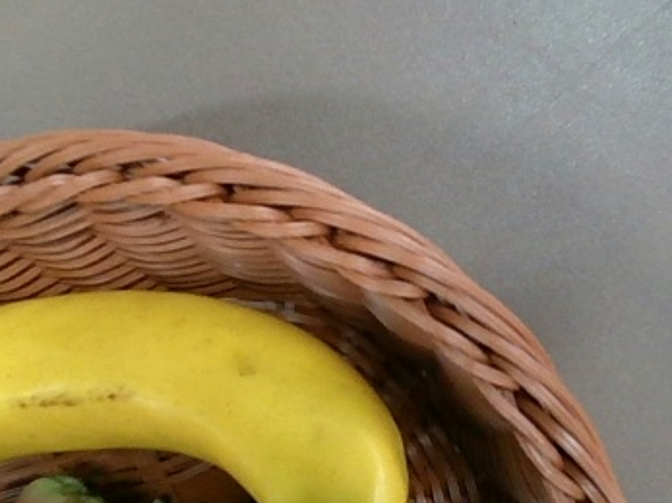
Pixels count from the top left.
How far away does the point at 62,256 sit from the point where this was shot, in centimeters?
18.6
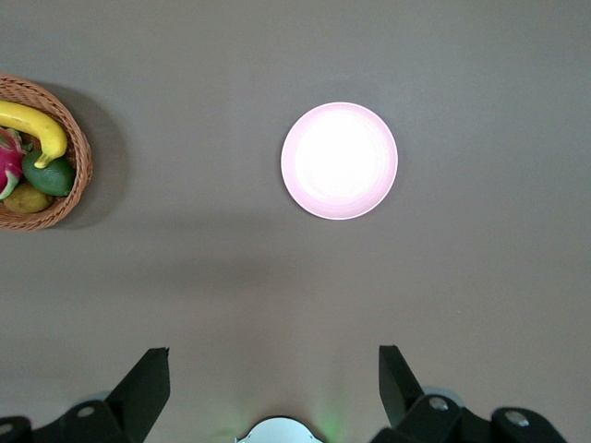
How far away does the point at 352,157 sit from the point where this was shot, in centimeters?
62.2
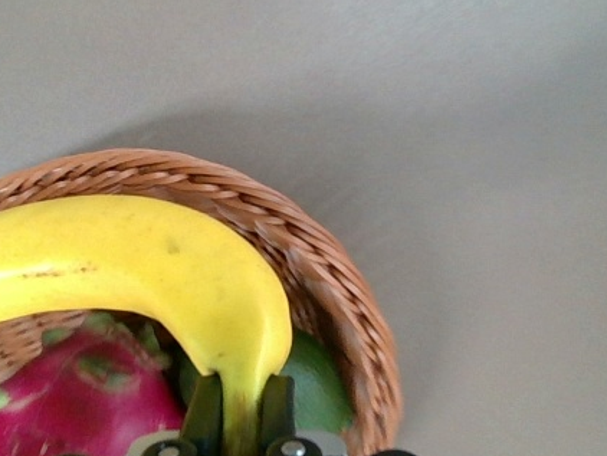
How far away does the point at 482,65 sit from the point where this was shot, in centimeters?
29.6
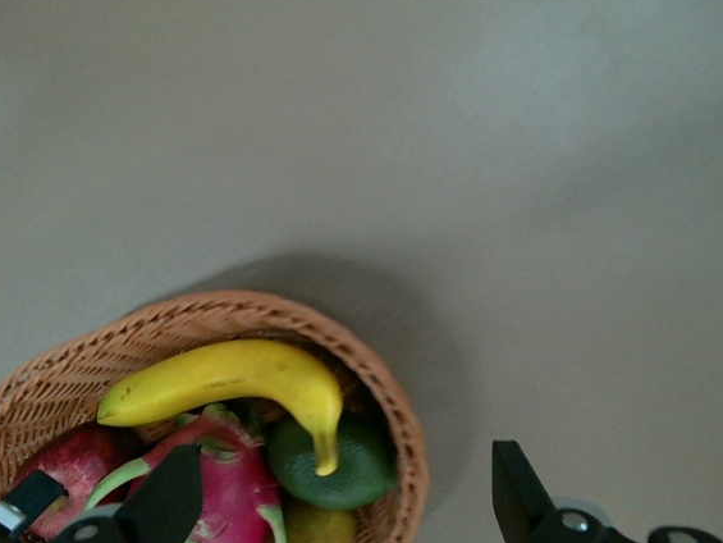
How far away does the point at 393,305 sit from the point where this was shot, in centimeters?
37.0
